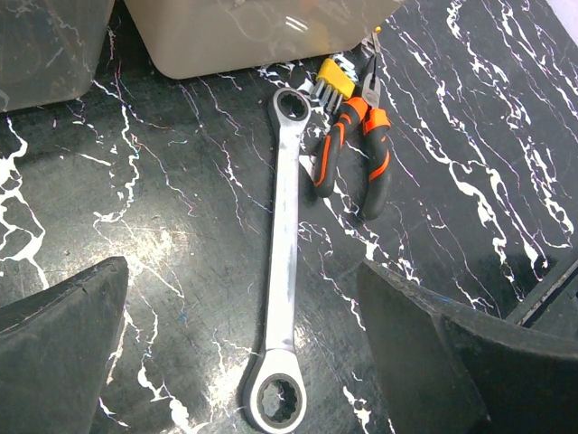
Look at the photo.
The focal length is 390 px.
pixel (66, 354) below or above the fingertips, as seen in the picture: below
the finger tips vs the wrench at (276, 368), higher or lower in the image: higher
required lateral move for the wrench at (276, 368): right
